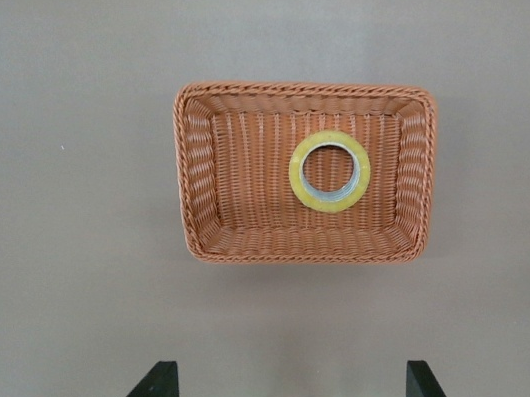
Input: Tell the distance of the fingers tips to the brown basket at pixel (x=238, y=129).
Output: Roughly 449 millimetres.
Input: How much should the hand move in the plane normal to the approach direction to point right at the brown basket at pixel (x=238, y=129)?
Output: Left 104 millimetres / up 162 millimetres.
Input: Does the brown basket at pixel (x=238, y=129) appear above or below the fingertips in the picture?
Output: Above.
